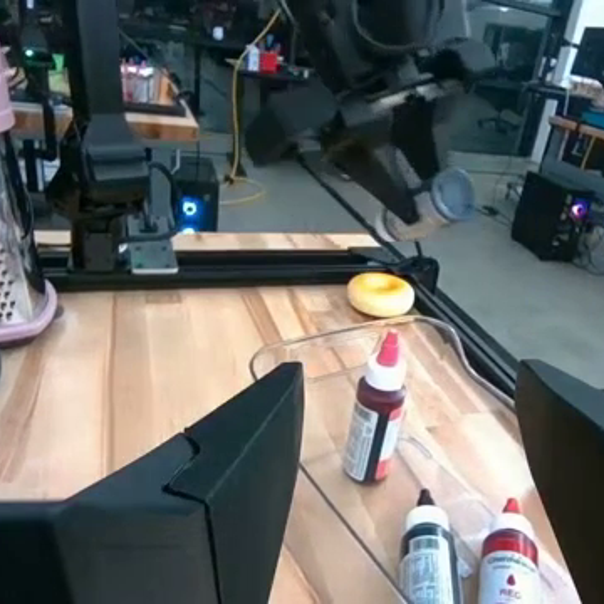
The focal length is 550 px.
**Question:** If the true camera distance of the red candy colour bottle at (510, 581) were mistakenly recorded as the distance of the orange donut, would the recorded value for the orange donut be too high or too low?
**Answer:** Too low.

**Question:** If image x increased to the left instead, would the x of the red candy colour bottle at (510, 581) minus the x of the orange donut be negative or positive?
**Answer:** Negative.

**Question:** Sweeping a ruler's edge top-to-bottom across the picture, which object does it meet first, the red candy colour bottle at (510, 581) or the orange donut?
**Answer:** The orange donut.

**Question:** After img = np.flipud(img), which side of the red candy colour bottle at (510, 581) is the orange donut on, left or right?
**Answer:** Left.

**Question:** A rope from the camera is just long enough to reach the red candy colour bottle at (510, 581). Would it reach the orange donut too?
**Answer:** No.

